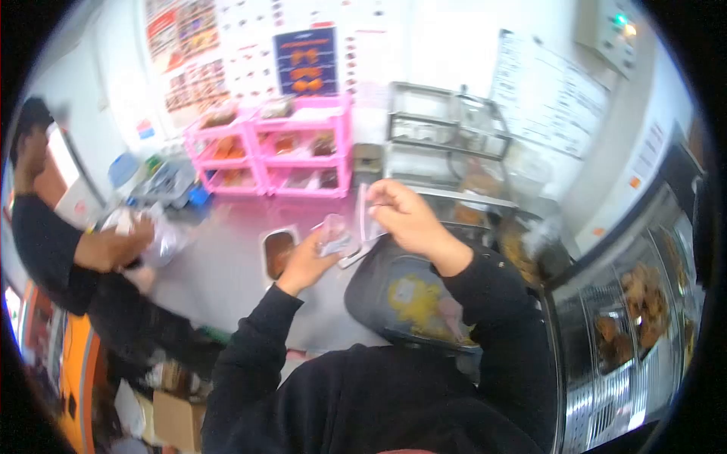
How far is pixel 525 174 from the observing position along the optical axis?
1.899 ft

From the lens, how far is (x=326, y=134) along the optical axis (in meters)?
0.77

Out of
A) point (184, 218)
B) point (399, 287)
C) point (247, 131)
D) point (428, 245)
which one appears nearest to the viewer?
point (428, 245)

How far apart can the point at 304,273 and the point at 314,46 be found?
69.2 cm

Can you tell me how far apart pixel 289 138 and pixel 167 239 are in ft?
1.86

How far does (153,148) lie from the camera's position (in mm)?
924

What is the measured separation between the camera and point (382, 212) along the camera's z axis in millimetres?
262

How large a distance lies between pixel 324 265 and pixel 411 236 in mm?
176

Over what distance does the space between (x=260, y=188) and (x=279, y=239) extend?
29.4cm

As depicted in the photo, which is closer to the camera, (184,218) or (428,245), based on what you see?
(428,245)

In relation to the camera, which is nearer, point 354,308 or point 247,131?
point 354,308

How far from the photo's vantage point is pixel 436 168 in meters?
0.84

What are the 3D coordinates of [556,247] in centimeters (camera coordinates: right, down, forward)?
(71.0, 5.6, 59.8)

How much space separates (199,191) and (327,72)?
715 millimetres

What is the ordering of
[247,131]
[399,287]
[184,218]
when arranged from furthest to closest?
[184,218]
[247,131]
[399,287]

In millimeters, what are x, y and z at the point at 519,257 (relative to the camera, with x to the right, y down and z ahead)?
(537, 86, 624)

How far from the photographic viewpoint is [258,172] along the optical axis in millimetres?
765

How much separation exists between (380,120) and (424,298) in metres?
0.57

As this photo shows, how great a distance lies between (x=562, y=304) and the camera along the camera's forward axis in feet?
1.30

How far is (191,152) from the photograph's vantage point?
28.39 inches

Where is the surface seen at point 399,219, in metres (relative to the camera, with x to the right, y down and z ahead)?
(0.048, -0.013, 0.254)

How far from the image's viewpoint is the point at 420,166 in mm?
846
